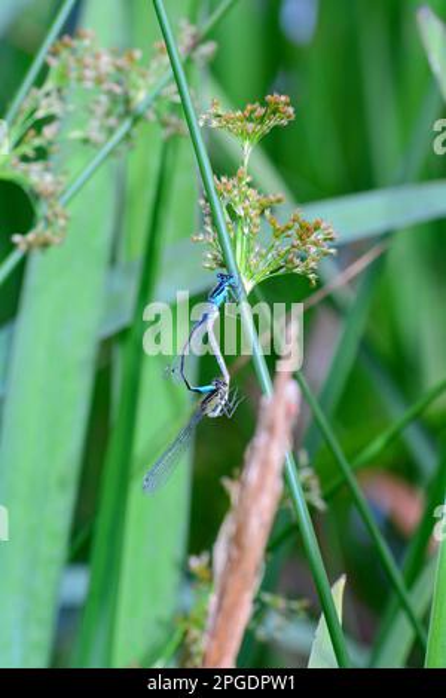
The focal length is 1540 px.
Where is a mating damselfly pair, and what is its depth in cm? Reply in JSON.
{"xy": [210, 391], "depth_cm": 27.7}
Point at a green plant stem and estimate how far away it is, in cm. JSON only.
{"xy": [363, 510], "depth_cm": 33.8}
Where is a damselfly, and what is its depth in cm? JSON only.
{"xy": [207, 330], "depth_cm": 26.9}
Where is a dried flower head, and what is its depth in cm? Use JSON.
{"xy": [259, 208], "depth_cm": 26.3}
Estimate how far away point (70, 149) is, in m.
0.440
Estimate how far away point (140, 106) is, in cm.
35.2
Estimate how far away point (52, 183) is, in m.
0.345
